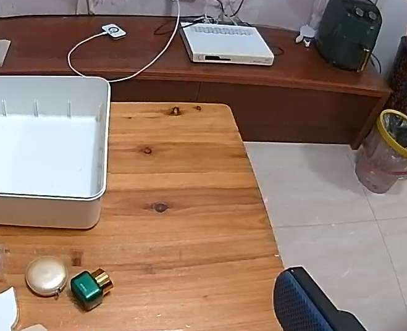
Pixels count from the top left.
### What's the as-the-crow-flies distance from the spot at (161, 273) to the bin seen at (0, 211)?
22 centimetres.

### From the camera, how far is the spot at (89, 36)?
130 centimetres.

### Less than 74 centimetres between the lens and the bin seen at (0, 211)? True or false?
True.

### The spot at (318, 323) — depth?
9 centimetres.

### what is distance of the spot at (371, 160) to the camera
152 centimetres.

